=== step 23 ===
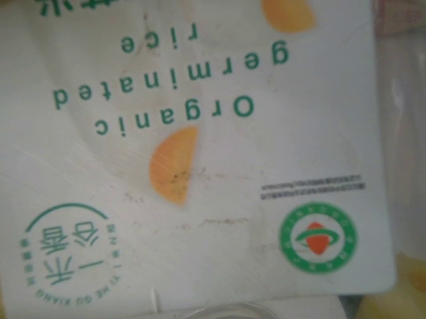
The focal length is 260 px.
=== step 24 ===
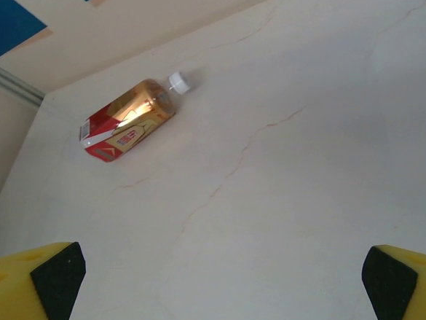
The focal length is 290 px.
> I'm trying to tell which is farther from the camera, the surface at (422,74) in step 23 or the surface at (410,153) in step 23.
the surface at (422,74) in step 23
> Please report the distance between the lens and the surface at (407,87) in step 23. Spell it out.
twenty-three centimetres
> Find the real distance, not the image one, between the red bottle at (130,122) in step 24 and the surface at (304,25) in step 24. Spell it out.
twenty-seven centimetres
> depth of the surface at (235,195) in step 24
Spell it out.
thirty-two centimetres
